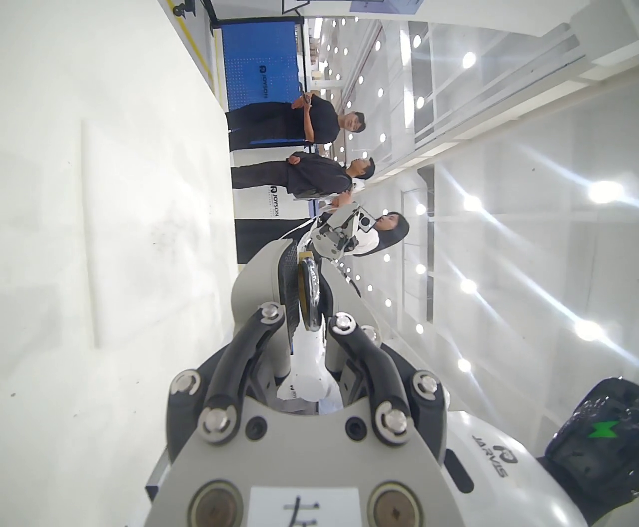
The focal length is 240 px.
the lock @ <307, 293> observed depth:
4.6 in
front-most of the spot at pixel <210, 24>, the spot at pixel <85, 74>:
the spot at pixel <85, 74>
the spot at pixel <105, 58> compared to the spot at pixel <80, 370>, nearer:
the spot at pixel <80, 370>
nearest pick (the spot at pixel <218, 24>, the spot at pixel <230, 377>):
the spot at pixel <230, 377>
